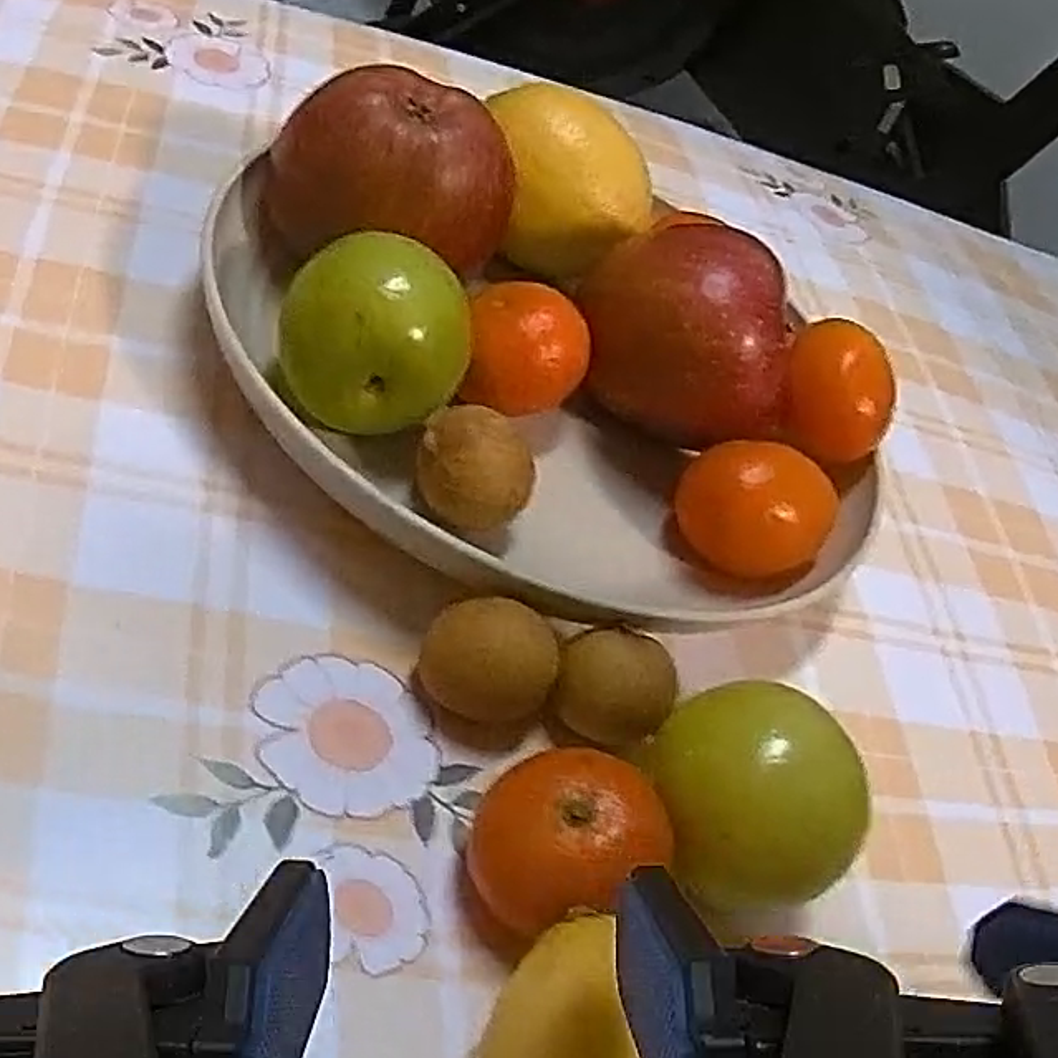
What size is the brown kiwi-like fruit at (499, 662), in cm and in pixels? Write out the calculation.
True size ≈ 2.8 cm
Opposite edges: (422, 641), (554, 678)
Apparent size = √((554 − 422)² + (678 − 641)²) = 137 px
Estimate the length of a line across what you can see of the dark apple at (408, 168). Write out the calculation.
True size ≈ 6.3 cm
Opposite edges: (269, 152), (512, 180)
Apparent size = √((512 − 269)² + (180 − 152)²) = 245 px
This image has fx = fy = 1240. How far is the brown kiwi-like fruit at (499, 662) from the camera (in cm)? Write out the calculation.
Distance from the camera = focal length × true size ÷ apparent size = 1240 × 2.8 ÷ 137 = 25.3 cm
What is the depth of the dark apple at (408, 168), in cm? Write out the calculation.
Distance from the camera = focal length × true size ÷ apparent size = 1240 × 6.3 ÷ 245 = 31.9 cm
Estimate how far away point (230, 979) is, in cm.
10.6
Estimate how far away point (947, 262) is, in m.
0.53
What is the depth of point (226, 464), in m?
0.28
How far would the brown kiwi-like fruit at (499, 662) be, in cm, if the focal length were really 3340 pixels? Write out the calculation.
Distance from the camera = focal length × true size ÷ apparent size = 3340 × 2.8 ÷ 137 = 68.3 cm
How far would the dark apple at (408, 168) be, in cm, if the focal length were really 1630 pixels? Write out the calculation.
Distance from the camera = focal length × true size ÷ apparent size = 1630 × 6.3 ÷ 245 = 41.9 cm
